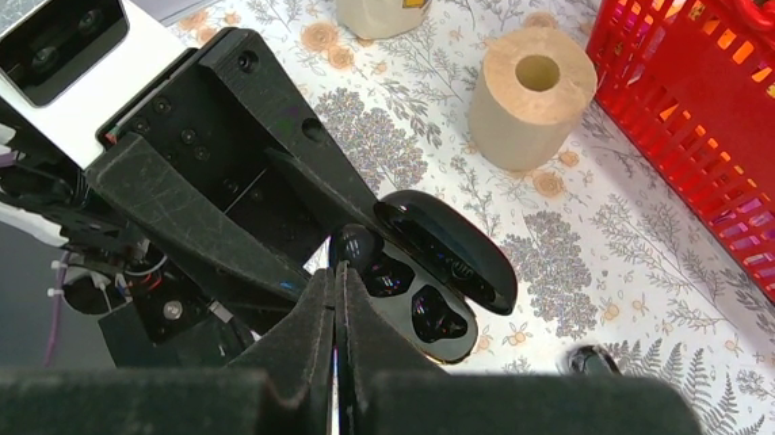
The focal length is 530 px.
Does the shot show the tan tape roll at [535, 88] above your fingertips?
Yes.
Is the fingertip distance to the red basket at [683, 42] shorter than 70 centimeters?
Yes.
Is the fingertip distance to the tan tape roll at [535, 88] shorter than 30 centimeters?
No.
